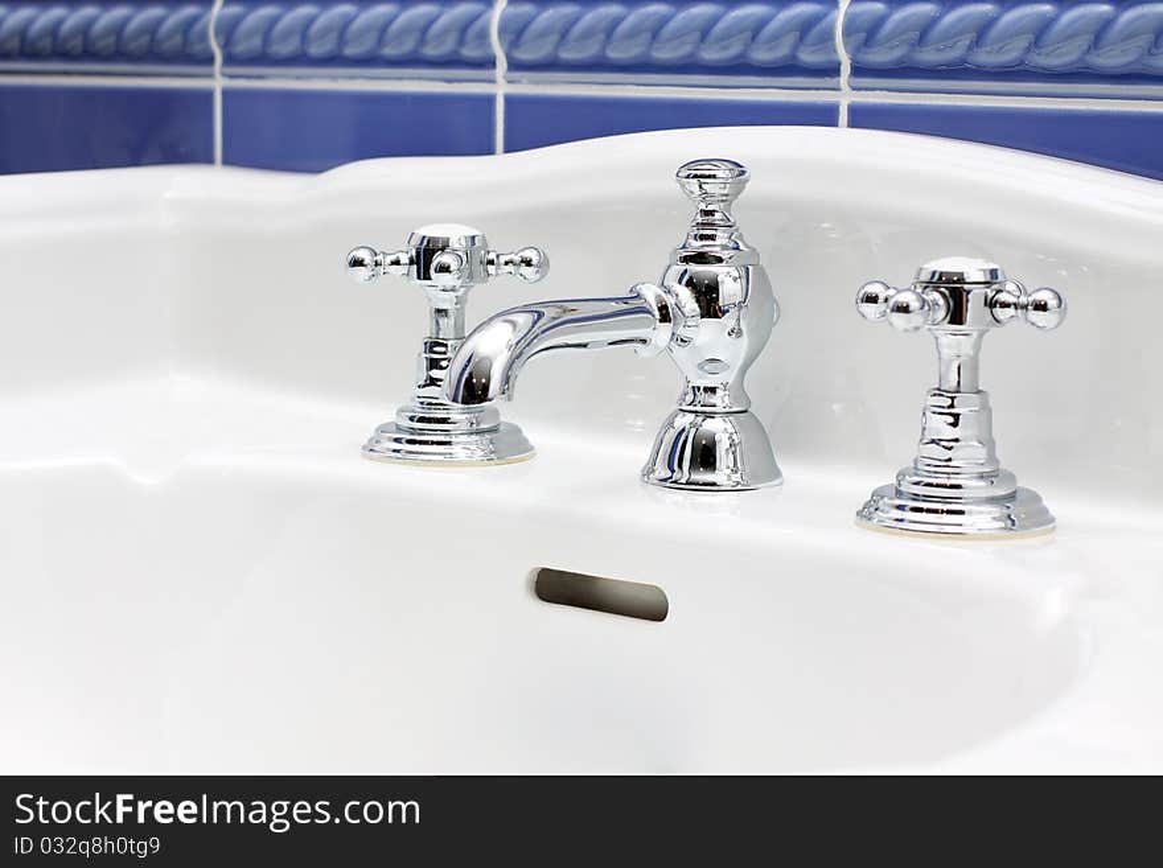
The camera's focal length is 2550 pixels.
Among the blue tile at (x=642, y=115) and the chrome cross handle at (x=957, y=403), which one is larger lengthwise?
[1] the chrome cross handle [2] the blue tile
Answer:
2
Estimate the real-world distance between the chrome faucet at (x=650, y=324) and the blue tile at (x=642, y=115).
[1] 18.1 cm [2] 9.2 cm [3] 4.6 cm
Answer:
1
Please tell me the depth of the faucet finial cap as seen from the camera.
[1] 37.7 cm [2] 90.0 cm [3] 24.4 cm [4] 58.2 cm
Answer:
2
